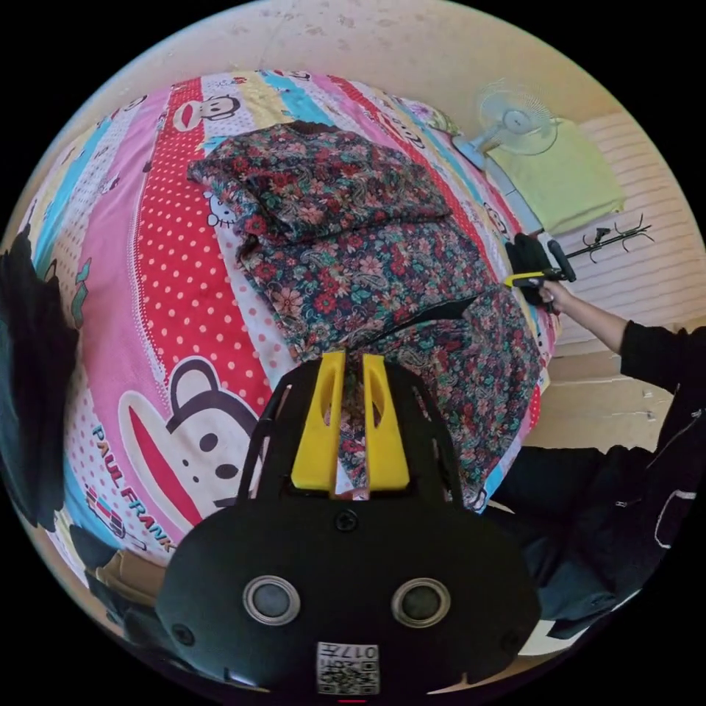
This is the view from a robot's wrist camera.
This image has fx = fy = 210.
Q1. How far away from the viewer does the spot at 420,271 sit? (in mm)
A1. 327 millimetres.

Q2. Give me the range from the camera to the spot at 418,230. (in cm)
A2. Roughly 33.9 centimetres.

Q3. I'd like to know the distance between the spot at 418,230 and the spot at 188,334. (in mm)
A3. Roughly 402 millimetres in a straight line.

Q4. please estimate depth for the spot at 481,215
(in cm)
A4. It's 54.9 centimetres away.

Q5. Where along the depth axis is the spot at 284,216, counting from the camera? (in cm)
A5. 20.1 centimetres, roughly.

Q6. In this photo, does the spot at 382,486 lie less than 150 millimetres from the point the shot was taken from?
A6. yep

